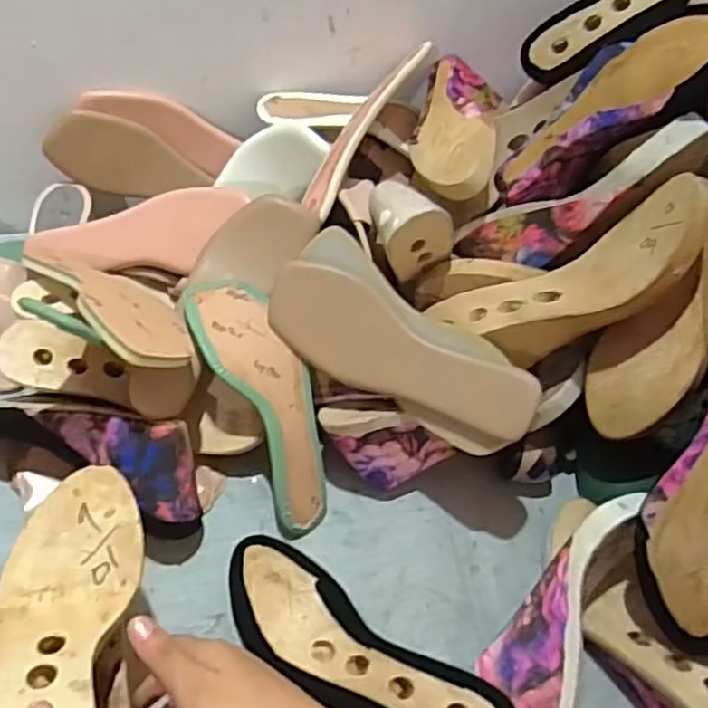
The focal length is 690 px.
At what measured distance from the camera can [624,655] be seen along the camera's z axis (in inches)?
20.76

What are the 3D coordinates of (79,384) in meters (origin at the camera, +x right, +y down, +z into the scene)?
(-0.239, 0.026, 0.582)

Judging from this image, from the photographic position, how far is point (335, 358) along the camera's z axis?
58.9 centimetres

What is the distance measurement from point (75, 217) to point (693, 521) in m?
0.628

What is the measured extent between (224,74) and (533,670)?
61.8cm

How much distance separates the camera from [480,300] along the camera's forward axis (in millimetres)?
607

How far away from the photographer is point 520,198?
653 millimetres

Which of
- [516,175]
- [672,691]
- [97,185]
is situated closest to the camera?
[672,691]

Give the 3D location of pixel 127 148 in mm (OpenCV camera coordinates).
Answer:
(-239, -216, 708)

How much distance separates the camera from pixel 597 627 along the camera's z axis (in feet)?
1.810

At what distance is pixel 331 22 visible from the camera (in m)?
0.698

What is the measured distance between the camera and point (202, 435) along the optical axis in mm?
607

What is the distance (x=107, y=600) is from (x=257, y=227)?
34.8 cm

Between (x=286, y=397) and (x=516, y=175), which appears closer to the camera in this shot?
(x=286, y=397)

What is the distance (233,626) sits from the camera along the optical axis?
0.532 metres

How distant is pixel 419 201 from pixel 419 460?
0.734 ft

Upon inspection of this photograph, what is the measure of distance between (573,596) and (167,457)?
0.322 m

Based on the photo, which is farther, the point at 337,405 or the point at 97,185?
the point at 97,185

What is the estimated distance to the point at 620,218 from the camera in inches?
23.29

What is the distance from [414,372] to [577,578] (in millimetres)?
194

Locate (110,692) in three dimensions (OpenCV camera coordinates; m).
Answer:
(-0.151, 0.208, 0.416)

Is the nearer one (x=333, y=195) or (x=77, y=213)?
(x=333, y=195)

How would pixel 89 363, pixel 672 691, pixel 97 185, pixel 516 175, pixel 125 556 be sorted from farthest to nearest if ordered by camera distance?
1. pixel 97 185
2. pixel 516 175
3. pixel 89 363
4. pixel 672 691
5. pixel 125 556
